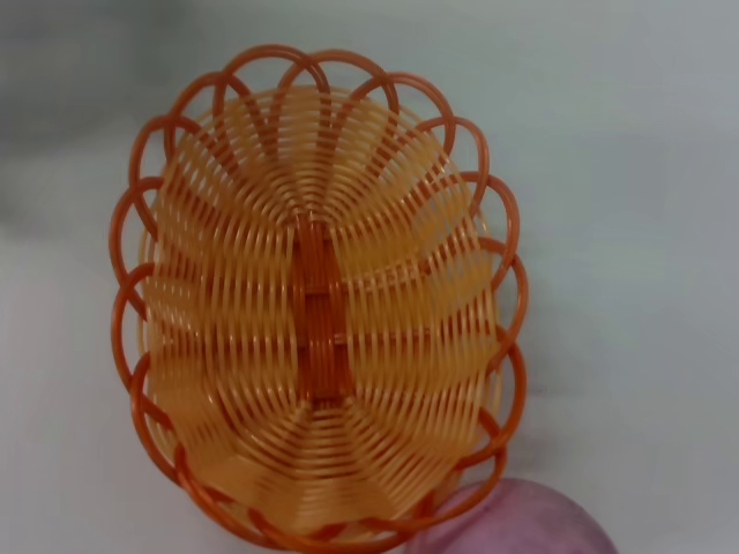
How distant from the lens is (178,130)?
0.806 feet

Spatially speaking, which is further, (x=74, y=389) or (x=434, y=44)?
(x=434, y=44)

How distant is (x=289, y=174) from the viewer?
267 millimetres

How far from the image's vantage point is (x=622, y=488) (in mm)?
232

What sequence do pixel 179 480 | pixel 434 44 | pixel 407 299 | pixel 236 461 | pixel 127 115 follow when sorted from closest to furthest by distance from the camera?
pixel 179 480 → pixel 236 461 → pixel 407 299 → pixel 127 115 → pixel 434 44

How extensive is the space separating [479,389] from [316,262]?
0.080m

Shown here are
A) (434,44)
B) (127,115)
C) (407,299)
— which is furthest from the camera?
(434,44)

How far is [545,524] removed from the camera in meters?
0.187

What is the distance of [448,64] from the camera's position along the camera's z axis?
0.330 m

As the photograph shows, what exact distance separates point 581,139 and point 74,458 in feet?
0.787

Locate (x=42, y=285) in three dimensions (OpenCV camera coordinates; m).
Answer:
(-0.114, 0.002, 0.241)

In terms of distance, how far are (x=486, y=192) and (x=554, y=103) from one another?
68mm

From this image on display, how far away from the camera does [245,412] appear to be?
0.218 metres

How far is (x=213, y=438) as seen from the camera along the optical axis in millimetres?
205

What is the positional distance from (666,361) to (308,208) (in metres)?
0.144

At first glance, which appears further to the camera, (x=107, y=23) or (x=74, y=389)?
(x=107, y=23)

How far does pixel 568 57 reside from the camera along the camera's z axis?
344mm

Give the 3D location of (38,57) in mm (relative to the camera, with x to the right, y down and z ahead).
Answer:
(-142, -93, 296)

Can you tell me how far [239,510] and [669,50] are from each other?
309mm

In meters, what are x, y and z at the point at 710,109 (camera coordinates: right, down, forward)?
(0.160, -0.082, 0.338)

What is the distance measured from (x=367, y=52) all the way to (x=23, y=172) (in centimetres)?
15.6

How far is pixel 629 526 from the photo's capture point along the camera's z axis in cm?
22.5

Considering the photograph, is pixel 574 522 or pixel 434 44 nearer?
pixel 574 522
